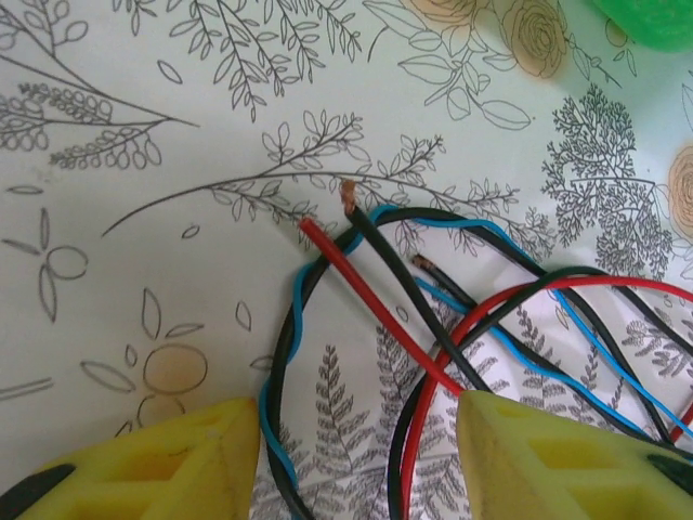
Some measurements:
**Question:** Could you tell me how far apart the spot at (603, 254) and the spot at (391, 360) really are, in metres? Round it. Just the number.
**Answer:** 0.09

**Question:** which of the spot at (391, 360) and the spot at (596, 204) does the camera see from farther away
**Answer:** spot at (596, 204)

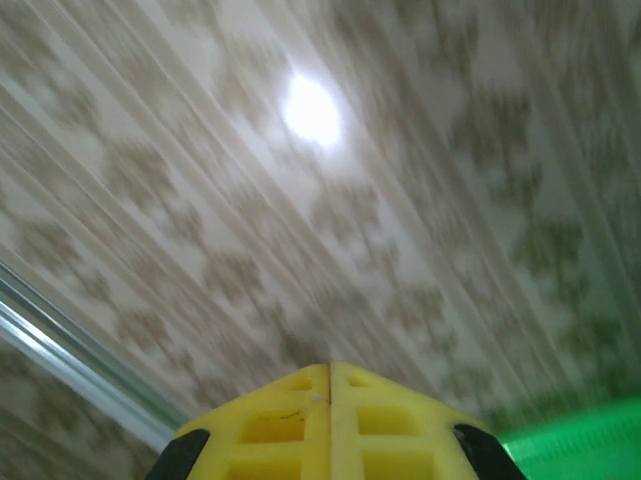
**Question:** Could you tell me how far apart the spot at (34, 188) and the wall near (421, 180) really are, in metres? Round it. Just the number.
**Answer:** 0.36

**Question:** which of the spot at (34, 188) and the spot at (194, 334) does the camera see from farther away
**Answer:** spot at (194, 334)

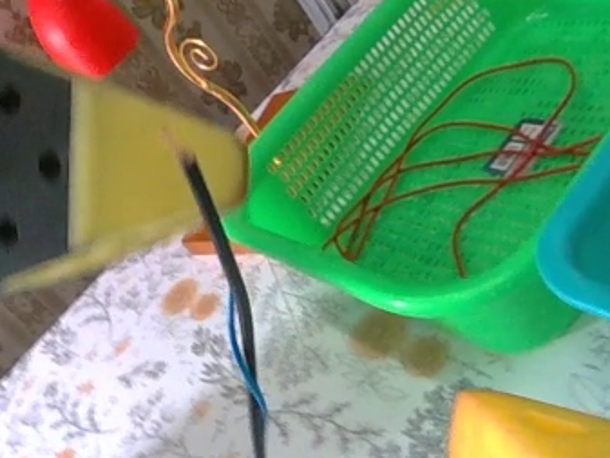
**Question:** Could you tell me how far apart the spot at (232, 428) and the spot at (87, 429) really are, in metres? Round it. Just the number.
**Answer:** 0.15

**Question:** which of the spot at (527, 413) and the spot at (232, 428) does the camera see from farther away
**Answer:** spot at (232, 428)

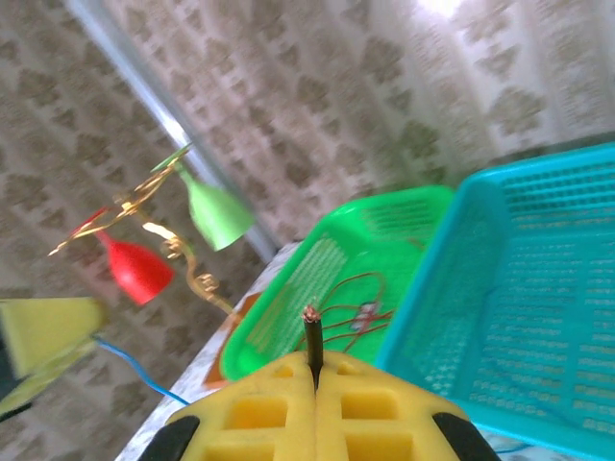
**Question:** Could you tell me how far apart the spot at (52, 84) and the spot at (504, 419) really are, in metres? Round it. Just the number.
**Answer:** 0.86

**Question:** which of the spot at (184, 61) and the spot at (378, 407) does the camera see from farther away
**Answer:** spot at (184, 61)

